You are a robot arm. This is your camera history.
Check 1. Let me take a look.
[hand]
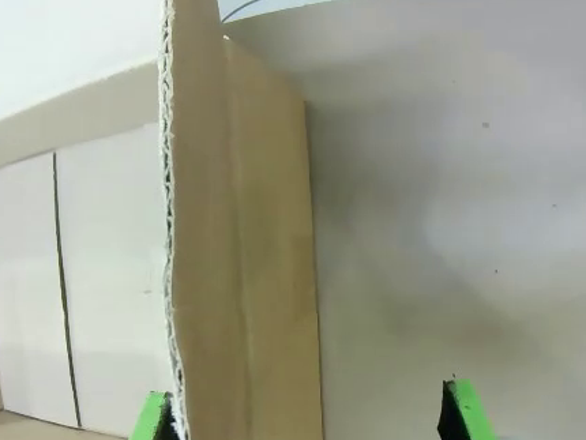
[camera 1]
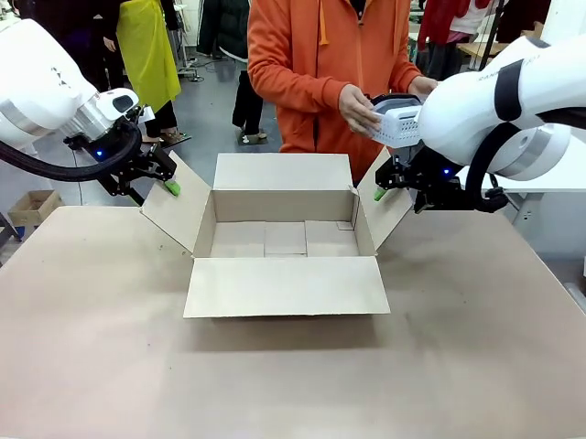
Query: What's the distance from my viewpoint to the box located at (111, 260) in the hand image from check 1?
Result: approx. 364 mm
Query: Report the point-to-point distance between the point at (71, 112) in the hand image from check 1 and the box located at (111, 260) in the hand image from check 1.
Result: approx. 122 mm
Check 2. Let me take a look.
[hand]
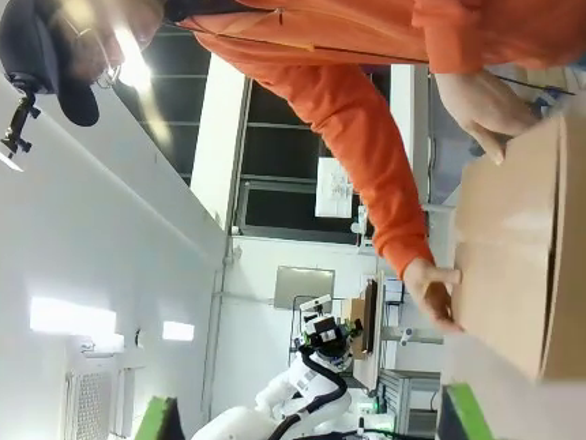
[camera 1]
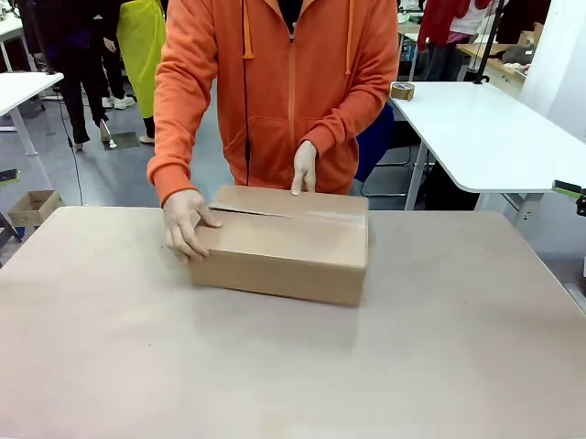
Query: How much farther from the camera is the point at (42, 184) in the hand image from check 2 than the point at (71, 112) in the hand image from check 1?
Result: 2011 mm
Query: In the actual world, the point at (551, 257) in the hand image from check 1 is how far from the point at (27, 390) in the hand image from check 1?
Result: approx. 448 mm
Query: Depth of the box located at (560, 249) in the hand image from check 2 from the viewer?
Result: approx. 402 mm
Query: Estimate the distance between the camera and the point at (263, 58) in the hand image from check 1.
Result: approx. 325 mm
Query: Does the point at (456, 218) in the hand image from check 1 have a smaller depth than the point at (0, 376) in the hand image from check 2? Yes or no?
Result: yes
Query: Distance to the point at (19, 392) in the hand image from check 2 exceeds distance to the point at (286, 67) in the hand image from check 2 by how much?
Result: approx. 1277 mm
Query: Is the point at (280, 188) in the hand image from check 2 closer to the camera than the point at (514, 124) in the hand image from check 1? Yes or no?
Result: no
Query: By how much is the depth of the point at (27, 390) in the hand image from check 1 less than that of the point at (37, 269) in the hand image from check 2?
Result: 1870 mm
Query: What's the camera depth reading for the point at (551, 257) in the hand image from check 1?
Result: approx. 256 mm
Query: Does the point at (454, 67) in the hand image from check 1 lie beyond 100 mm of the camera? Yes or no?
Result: yes
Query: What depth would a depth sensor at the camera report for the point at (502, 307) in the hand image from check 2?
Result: approx. 538 mm
